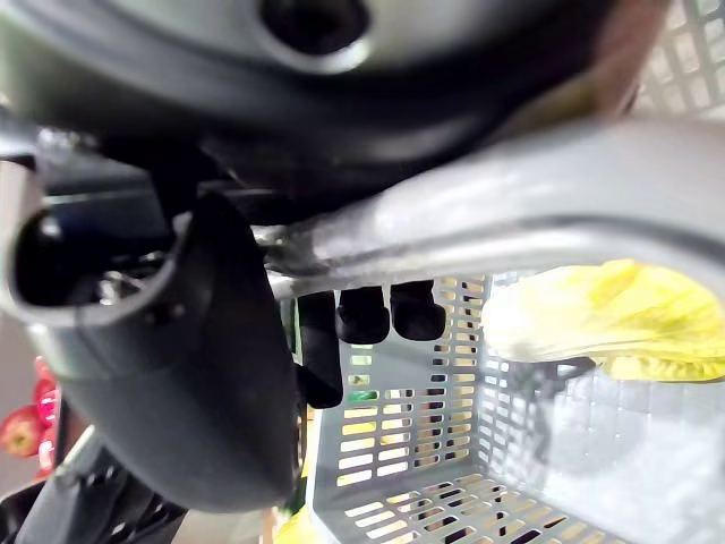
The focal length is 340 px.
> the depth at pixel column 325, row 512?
About 26.1 centimetres from the camera.
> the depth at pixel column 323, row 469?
About 26.5 centimetres from the camera.
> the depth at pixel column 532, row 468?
About 29.8 centimetres from the camera.
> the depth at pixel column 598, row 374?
About 26.4 centimetres from the camera.
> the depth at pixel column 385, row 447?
About 29.4 centimetres from the camera.
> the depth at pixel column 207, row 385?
About 6.1 centimetres from the camera.
